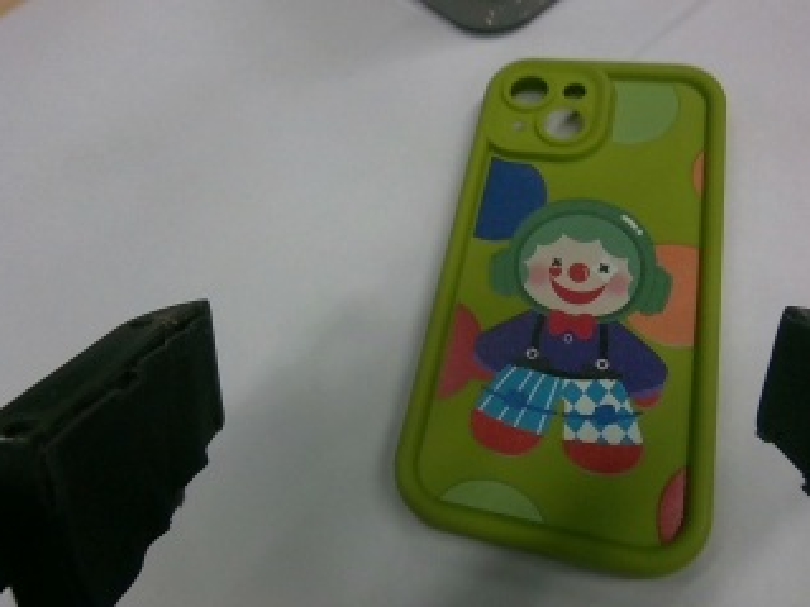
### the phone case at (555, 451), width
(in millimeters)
74

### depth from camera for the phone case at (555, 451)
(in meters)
0.134

